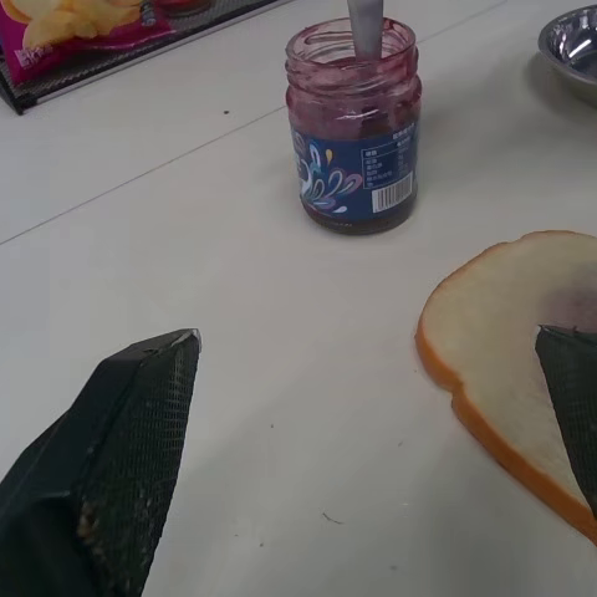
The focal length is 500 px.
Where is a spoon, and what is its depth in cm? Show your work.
Pixel: (366, 25)
Opposite edges: (352, 31), (383, 28)
Apparent span = sqrt((383 - 352)**2 + (31 - 28)**2) = 31 px
Real span ~ 1.2 cm
Depth = focal length * real span / apparent span = 500 * 1.2 / 31 = 19.4 cm
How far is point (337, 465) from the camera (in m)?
0.158
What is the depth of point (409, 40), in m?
0.186
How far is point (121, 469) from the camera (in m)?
0.066
